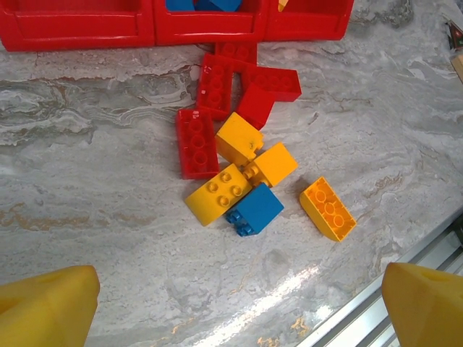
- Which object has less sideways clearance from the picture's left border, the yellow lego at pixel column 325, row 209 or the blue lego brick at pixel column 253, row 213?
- the blue lego brick
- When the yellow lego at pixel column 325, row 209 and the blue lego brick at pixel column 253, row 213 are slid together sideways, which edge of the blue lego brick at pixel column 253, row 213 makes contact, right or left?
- right
